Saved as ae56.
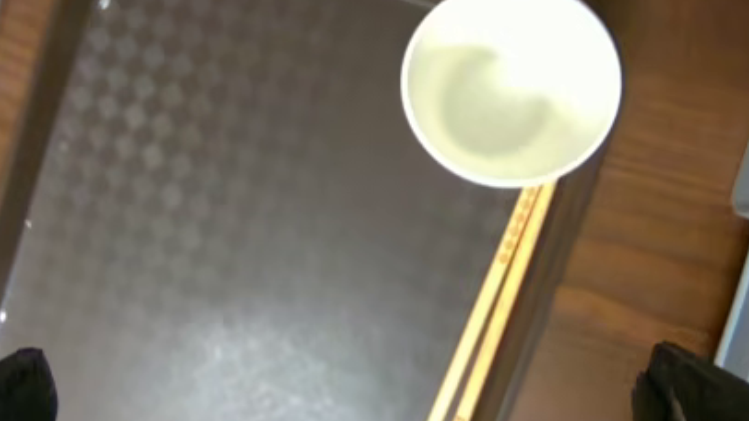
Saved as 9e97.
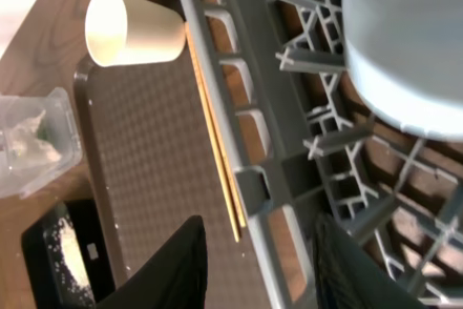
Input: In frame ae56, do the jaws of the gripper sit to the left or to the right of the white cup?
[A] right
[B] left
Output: [B] left
